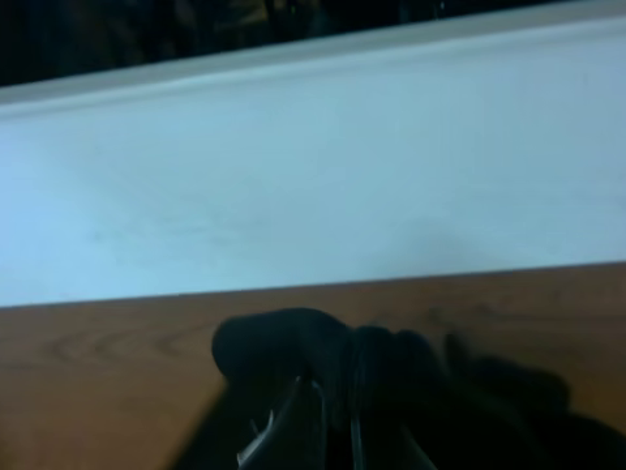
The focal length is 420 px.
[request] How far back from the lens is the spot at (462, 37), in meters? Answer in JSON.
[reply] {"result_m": 0.450}
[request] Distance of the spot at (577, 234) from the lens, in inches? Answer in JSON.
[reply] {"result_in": 23.6}
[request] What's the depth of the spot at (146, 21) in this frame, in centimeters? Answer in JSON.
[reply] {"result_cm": 53.5}
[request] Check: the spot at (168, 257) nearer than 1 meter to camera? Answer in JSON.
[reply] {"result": true}
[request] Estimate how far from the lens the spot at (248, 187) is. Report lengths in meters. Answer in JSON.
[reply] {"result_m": 0.604}
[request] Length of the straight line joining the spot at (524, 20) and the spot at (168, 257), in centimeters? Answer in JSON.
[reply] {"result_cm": 60.4}
